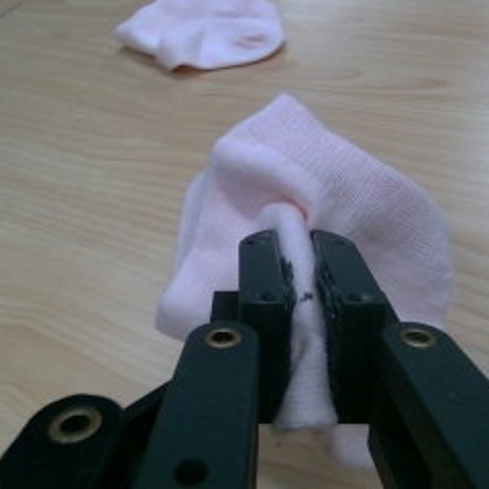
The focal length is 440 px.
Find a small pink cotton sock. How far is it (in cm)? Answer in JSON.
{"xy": [208, 35], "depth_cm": 29.8}
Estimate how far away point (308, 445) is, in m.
0.137
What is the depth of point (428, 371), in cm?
6.3
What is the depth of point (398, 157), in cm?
21.7
